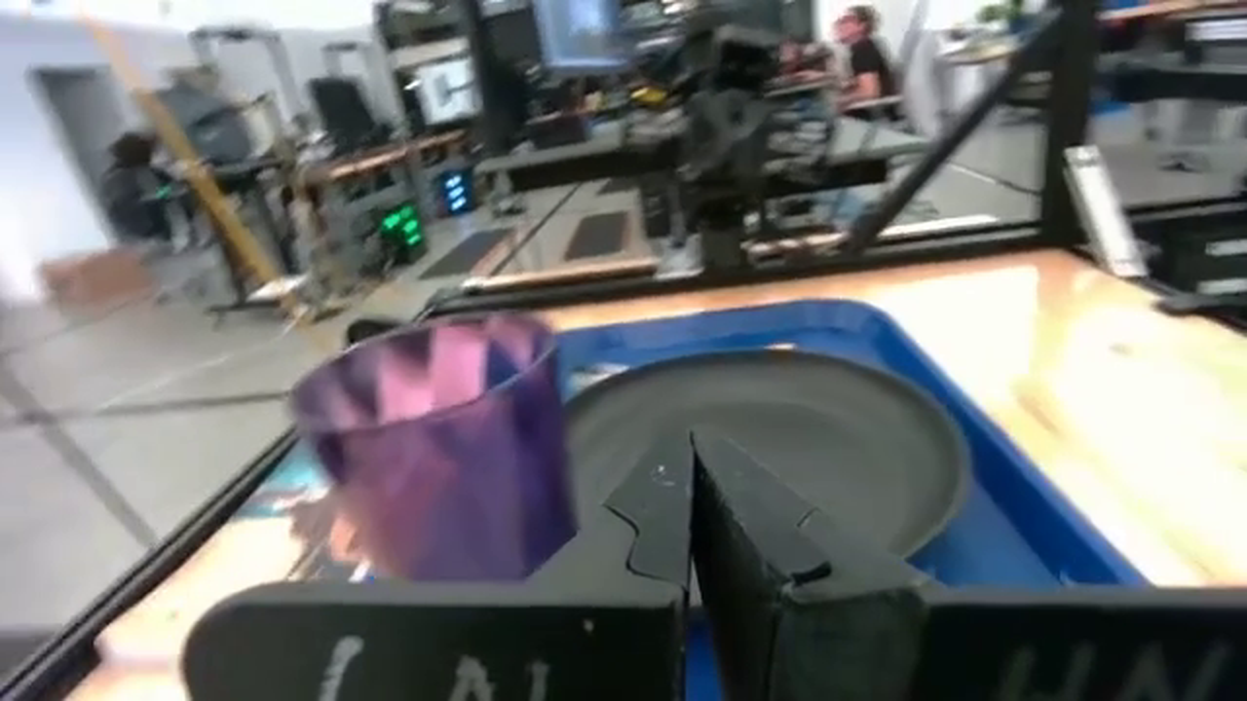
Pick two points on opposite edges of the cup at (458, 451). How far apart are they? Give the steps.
Actual size ≈ 7.7 cm
Opposite edges: (323, 468), (563, 439)
Apparent size = √((563 − 323)² + (468 − 439)²) = 242 px
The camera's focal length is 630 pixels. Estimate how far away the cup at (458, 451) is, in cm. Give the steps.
Distance = focal length × actual size / apparent size = 630 × 7.7 / 242 = 20.0 cm
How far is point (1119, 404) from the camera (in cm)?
40.7
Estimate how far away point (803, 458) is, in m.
0.393
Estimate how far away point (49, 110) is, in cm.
506.8
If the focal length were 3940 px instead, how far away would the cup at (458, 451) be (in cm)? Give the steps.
Distance = focal length × actual size / apparent size = 3940 × 7.7 / 242 = 125.4 cm
